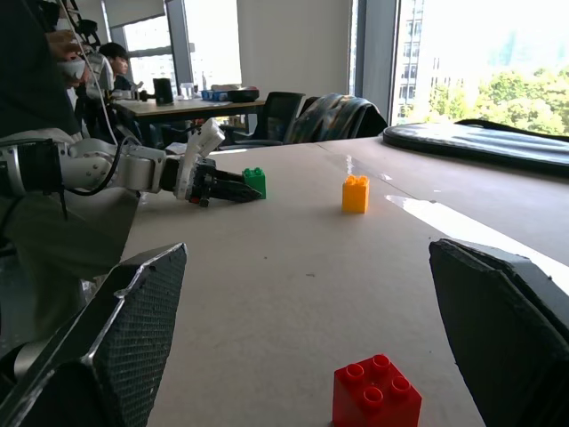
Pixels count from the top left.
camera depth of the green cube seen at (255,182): 50 centimeters
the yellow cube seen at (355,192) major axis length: 5 centimeters
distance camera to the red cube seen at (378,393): 16 centimeters
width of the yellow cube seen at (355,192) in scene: 3 centimeters
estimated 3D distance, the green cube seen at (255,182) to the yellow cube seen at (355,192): 15 centimeters
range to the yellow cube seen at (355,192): 44 centimeters
